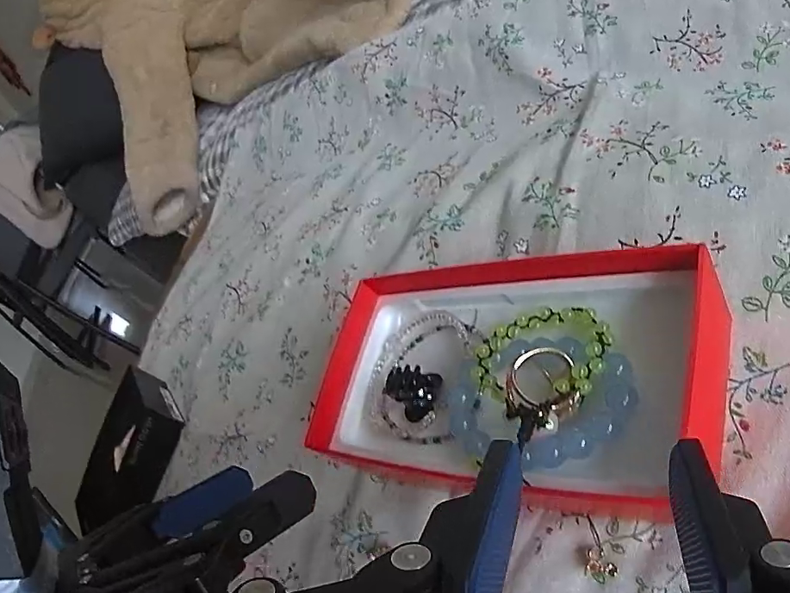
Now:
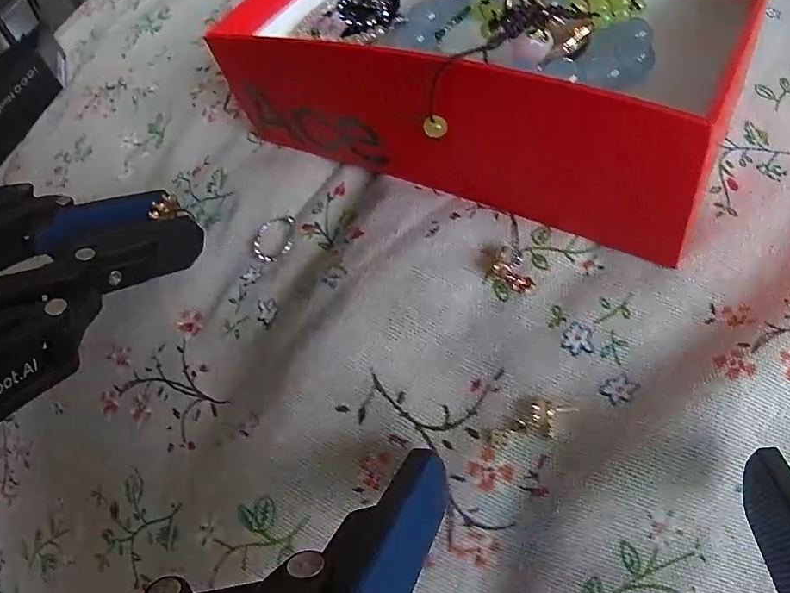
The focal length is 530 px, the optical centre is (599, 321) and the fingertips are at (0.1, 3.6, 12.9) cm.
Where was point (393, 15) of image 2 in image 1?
[435, 399]
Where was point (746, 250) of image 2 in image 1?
[765, 488]
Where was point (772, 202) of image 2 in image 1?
[779, 431]
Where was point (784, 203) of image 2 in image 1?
[789, 428]
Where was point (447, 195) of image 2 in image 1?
[538, 510]
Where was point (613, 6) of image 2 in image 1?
[588, 362]
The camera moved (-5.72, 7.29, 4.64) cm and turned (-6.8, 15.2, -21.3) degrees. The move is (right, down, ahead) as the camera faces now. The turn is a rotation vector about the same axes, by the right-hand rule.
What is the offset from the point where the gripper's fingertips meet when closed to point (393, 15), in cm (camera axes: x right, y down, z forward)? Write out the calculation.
Same point in image 1: (435, 399)
Lens distortion: too large to triangulate
Depth ≈ 15.0 cm
Right of the camera ≈ -7.1 cm
Down from the camera ≈ -10.5 cm
From the fingertips = (right, down, depth) - fingertips = (-7.1, -10.5, 15.0) - (0.1, 3.6, 12.9) = (-7.2, -14.1, 2.1) cm
Would the fingertips close on that exact spot? no
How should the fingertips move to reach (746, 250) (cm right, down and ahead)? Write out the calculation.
Same point in image 1: (765, 488)
Lens distortion: too large to triangulate
Depth ≈ 16.1 cm
Right of the camera = (x - centre x) · depth / focal length = (746 - 599) · 16.1 / 530 = 4.5 cm
Down from the camera = (y - centre y) · depth / focal length = (250 - 321) · 16.1 / 530 = -2.2 cm
From the fingertips = (right, down, depth) - fingertips = (4.5, -2.2, 16.1) - (0.1, 3.6, 12.9) = (4.4, -5.8, 3.2) cm
Would the fingertips close on that exact spot? no
